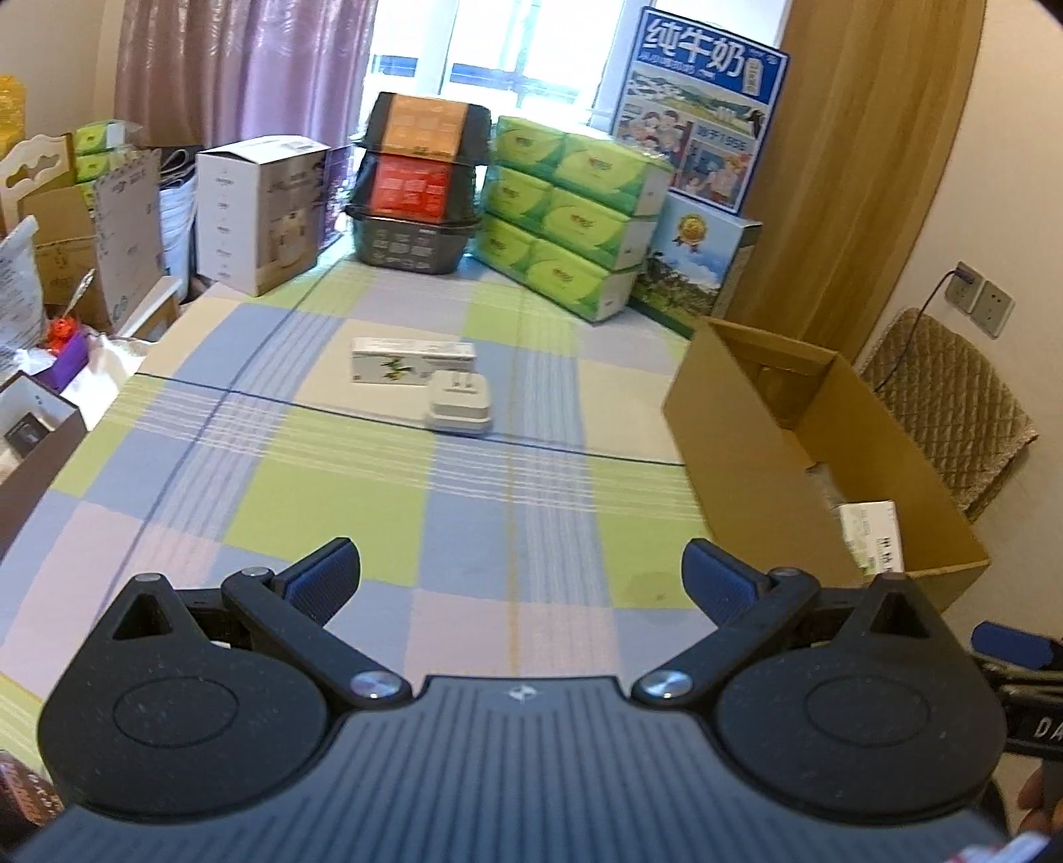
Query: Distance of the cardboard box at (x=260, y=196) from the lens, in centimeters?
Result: 48.1 cm.
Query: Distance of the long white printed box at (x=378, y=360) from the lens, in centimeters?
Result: 47.8 cm.
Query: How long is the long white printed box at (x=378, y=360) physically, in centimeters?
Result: 12.3 cm.
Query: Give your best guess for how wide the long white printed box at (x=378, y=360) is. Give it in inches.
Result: 1.8 in.
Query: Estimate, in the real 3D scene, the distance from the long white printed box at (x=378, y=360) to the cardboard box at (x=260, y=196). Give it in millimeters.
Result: 263 mm.
